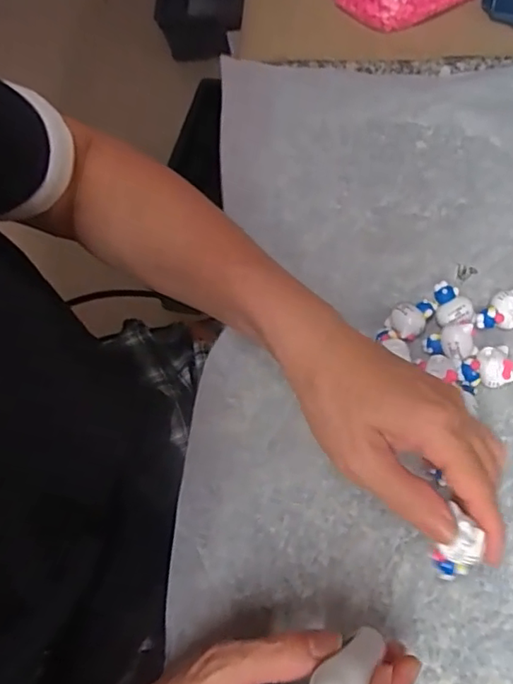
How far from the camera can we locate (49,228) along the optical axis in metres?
0.396

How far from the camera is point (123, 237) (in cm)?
35.3

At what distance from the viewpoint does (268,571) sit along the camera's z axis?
1.068ft

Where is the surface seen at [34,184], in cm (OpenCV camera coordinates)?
(-11.3, -8.4, 34.0)

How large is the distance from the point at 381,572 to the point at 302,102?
35.8cm

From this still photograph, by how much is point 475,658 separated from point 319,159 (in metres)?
0.357

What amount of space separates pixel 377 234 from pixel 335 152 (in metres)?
0.082

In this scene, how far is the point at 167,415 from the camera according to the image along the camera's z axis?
500mm

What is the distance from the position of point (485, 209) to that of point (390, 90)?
136 millimetres

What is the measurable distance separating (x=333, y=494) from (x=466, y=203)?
23.3cm

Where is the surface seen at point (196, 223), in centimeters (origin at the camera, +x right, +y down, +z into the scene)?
(-2.8, -6.7, 33.7)

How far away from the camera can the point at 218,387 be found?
0.373m

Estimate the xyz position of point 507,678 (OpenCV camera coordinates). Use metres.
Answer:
(0.137, 0.182, 0.269)

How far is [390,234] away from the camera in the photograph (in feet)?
1.307

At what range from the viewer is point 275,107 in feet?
1.479

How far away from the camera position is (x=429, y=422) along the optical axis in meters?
0.238

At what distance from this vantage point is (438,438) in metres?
0.237
